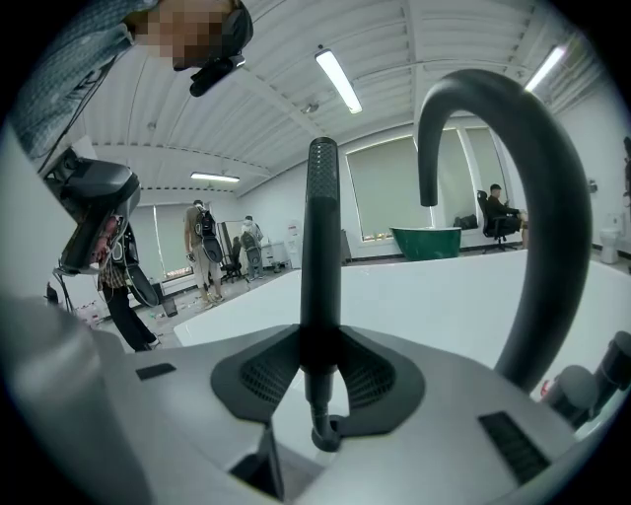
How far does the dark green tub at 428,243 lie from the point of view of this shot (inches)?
87.7 in.
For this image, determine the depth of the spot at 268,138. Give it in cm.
268.9 cm.
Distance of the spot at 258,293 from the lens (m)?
0.670 m.
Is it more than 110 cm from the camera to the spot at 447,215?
Yes.
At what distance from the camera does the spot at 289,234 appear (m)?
4.251 m.
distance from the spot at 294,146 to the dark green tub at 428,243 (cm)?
361.4 cm.
